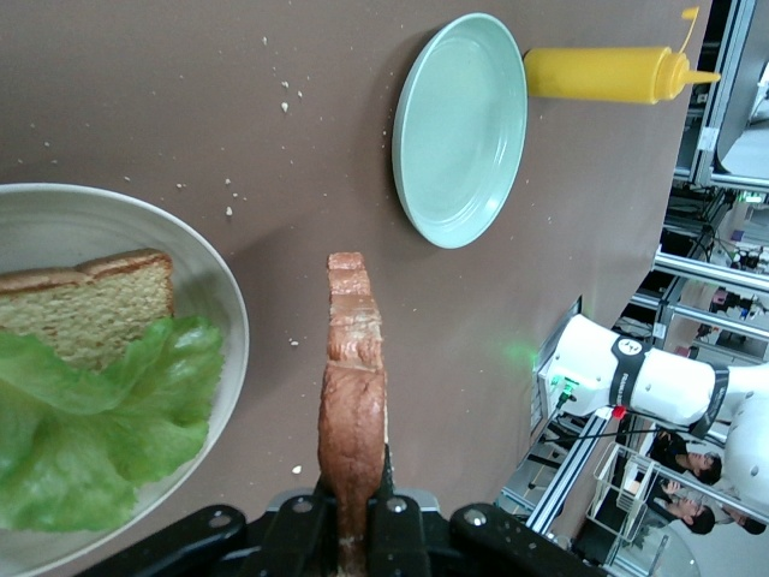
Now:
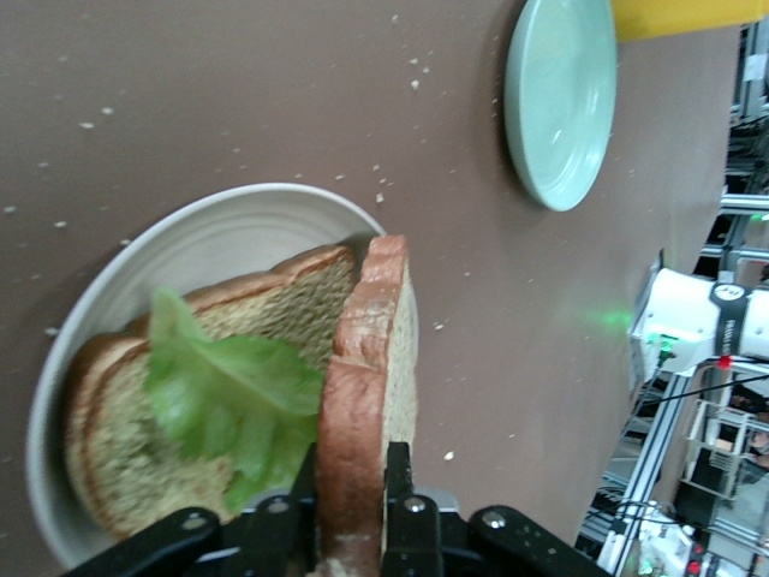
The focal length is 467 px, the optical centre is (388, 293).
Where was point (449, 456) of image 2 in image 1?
[297, 470]
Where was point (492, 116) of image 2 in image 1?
[380, 147]
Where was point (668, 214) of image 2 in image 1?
[592, 264]
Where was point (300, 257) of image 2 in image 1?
[111, 259]
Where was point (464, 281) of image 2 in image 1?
hidden
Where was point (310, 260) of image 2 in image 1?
[117, 262]
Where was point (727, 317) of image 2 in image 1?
[623, 370]
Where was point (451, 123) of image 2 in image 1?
[327, 148]
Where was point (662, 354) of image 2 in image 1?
[563, 395]
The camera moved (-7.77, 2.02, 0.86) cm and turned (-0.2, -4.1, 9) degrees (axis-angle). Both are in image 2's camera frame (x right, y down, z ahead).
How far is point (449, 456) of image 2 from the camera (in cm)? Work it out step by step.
Match in image 1: (297, 470)
Lens distortion: small
With the camera's turn undone = (297, 470) rotated by (0.2, 4.1, -9) degrees = (359, 476)
Disparity in x = 359 - 449 = -90 px
Pixels from centre = 359 - 388 = -29 px
Depth = (focal length * move right - pixels from centre * move ahead) / disparity = (467 * (-7.77) - (-29) * 0.86) / (-90) = (-3628.59 - (-24.94)) / (-90) = -3603.65 / (-90) = 40.0 cm
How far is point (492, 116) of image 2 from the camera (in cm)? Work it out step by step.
Match in image 1: (380, 147)
Lens distortion: small
With the camera's turn undone = (380, 147) rotated by (0.2, 4.1, -9) degrees = (390, 146)
Disparity in x = 390 - 492 = -102 px
Pixels from centre = 390 - 388 = 2 px
Depth = (focal length * move right - pixels from centre * move ahead) / disparity = (467 * (-7.77) - 2 * 0.86) / (-102) = (-3628.59 - 1.72) / (-102) = -3630.31 / (-102) = 35.6 cm
